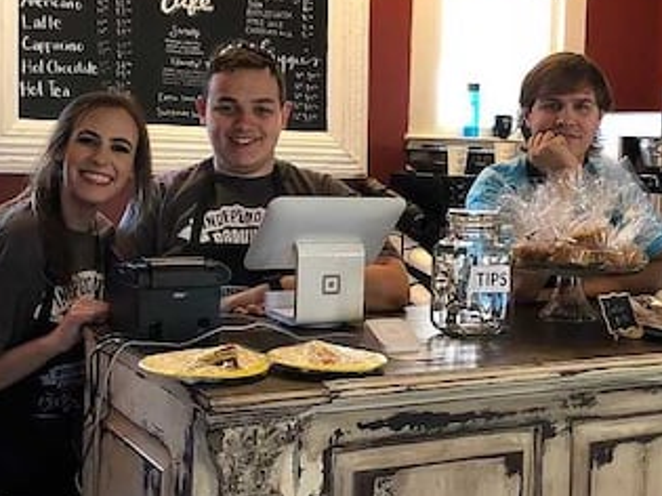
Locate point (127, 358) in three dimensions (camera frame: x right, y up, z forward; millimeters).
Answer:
(-306, -166, 1632)

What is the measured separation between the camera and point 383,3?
4.53 metres

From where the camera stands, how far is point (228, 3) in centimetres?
416

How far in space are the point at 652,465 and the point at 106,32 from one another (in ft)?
9.17

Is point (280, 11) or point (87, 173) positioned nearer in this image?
point (87, 173)

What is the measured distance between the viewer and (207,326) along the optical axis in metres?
1.69

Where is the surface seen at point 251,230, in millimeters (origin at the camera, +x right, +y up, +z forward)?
(-183, 41, 2482)

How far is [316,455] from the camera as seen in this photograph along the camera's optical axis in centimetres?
147

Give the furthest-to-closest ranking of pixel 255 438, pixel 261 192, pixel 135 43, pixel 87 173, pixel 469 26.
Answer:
pixel 469 26 → pixel 135 43 → pixel 261 192 → pixel 87 173 → pixel 255 438

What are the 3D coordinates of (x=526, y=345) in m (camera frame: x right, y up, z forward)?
(0.32, -0.16, 1.78)

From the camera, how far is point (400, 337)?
173 centimetres

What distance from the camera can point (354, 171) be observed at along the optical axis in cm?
446

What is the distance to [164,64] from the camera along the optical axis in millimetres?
4061

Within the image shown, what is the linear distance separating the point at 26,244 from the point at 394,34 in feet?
9.42

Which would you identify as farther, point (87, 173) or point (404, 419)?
point (87, 173)

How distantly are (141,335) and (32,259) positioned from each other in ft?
1.38

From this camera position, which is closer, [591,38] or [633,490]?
[633,490]

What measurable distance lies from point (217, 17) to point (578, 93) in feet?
6.78

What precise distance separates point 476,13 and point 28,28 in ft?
6.78

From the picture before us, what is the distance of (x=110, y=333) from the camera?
1.79 metres

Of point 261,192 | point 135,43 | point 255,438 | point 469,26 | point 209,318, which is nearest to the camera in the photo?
point 255,438

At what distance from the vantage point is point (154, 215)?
7.89 ft

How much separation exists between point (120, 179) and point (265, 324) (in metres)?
0.54
